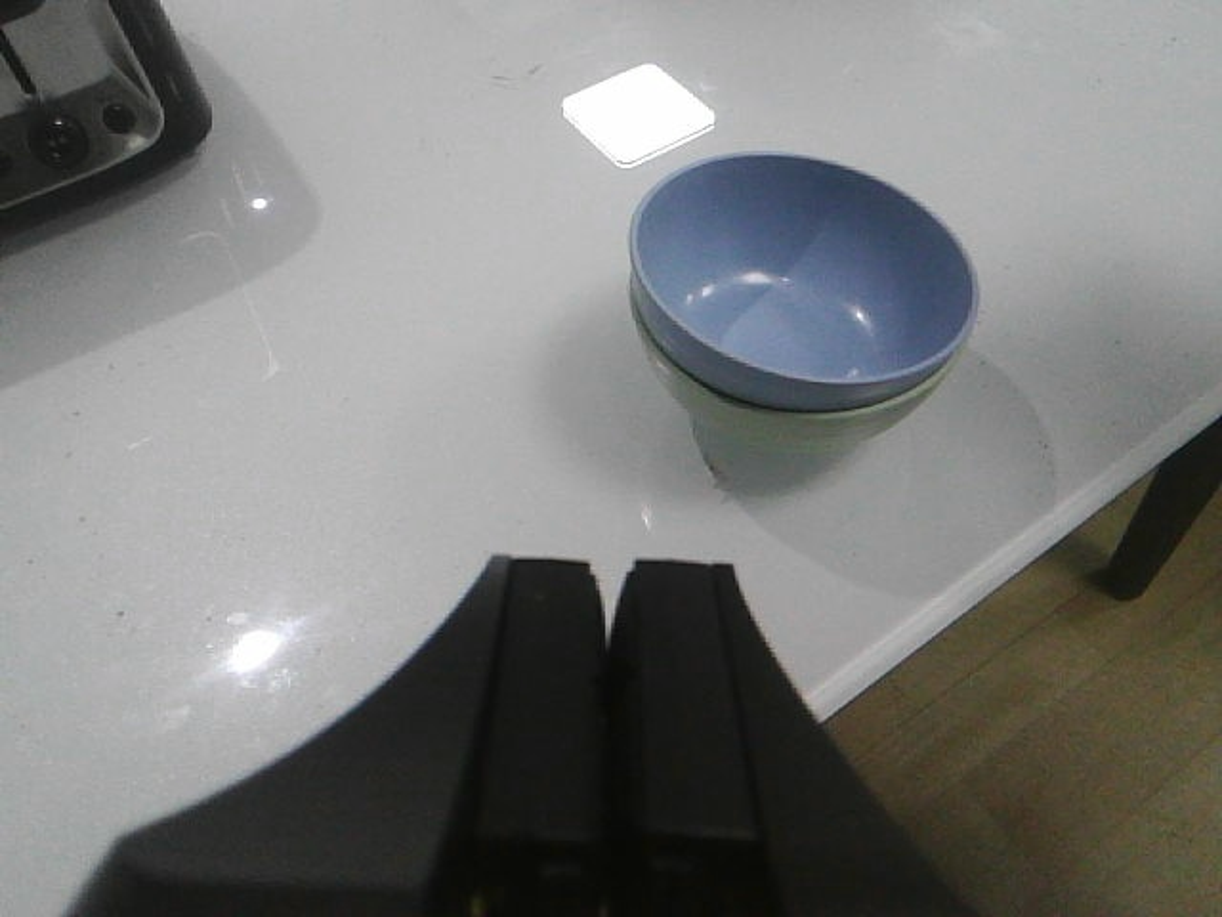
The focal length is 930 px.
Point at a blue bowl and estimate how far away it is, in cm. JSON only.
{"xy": [795, 281], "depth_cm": 42.2}
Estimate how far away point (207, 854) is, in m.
0.062
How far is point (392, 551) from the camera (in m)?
0.371
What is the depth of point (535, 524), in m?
0.376
